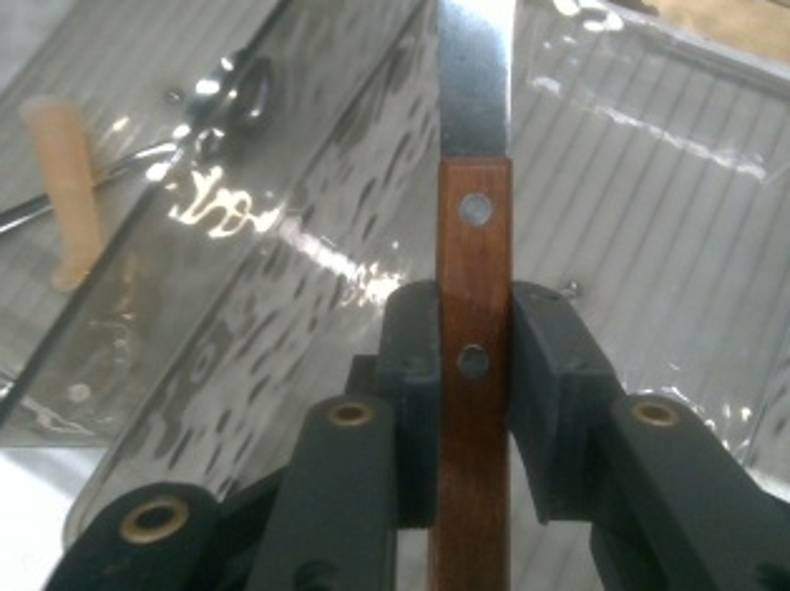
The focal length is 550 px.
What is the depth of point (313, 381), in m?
0.197
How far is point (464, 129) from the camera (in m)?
0.083
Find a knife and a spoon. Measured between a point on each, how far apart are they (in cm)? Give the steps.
Knife: pixel (471, 252), depth ≈ 8.3 cm
Spoon: pixel (23, 217), depth ≈ 22.1 cm
Gap across the image ≈ 17.2 cm
Depth gap = 22.1 - 8.3 = 13.8 cm
Straight-line distance = √(gap across the image² + depth gap²) = √(17.2² + 13.8²) = 22.1 cm
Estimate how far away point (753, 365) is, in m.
0.192
